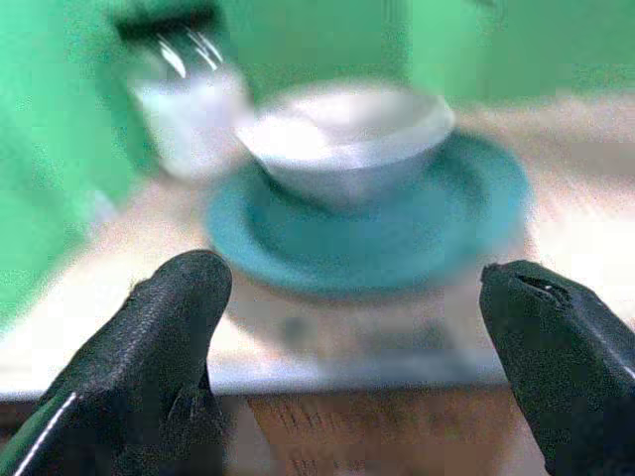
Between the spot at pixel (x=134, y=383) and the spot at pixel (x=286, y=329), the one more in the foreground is the spot at pixel (x=134, y=383).
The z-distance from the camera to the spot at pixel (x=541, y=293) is 7.8 cm.
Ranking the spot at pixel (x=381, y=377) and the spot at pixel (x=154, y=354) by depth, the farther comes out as the spot at pixel (x=381, y=377).
